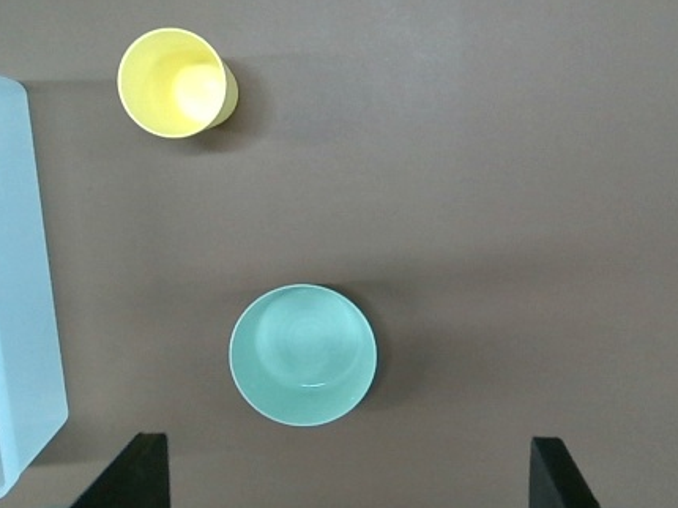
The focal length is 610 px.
In terms of the image's left and right, which way does the bowl at (x=303, y=343) go to reach the cup?
Left.
For reaching the cup, does the bowl at (x=303, y=343) go up or down in the picture?
Up.
